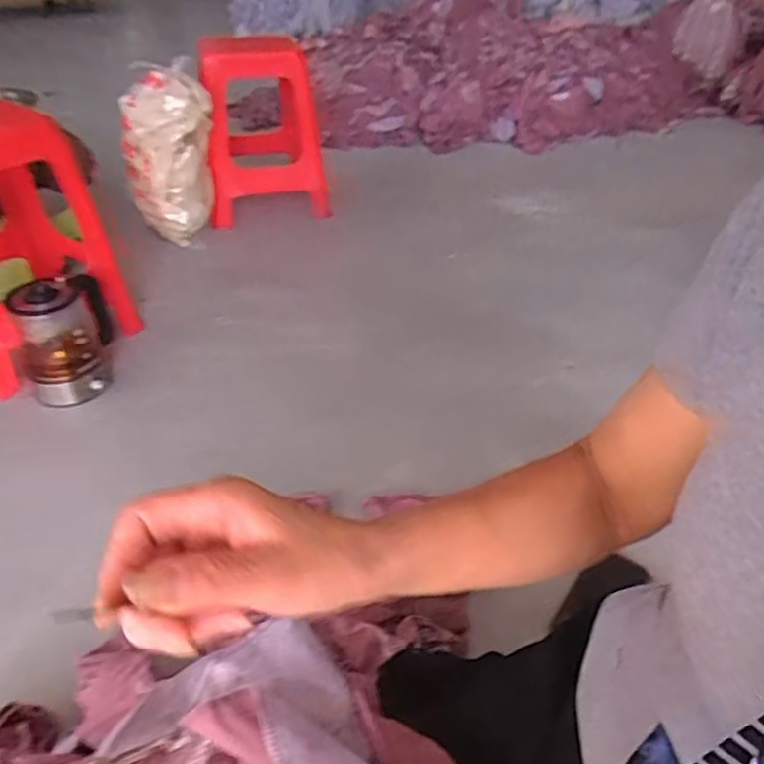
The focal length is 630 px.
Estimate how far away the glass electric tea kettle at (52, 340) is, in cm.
111.5
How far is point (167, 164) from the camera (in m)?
1.482
